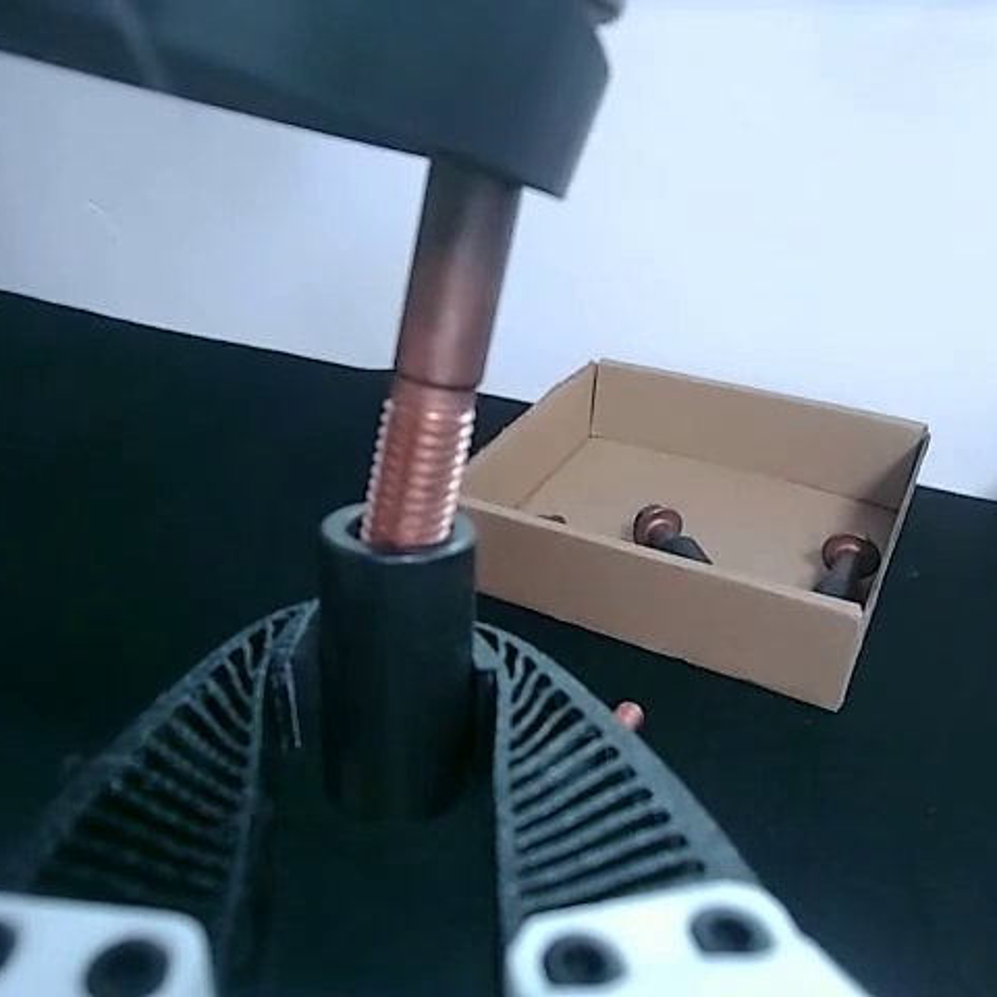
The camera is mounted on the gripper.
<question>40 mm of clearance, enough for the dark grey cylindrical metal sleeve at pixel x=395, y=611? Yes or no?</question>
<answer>Yes.</answer>
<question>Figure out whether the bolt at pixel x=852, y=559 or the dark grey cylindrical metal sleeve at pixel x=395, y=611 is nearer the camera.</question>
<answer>Comparing the dark grey cylindrical metal sleeve at pixel x=395, y=611 with the bolt at pixel x=852, y=559, the nearer to the camera is the dark grey cylindrical metal sleeve.</answer>
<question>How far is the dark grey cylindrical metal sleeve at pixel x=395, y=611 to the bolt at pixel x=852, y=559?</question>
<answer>The bolt at pixel x=852, y=559 lies at a distance from the dark grey cylindrical metal sleeve at pixel x=395, y=611 of about 290 mm.</answer>
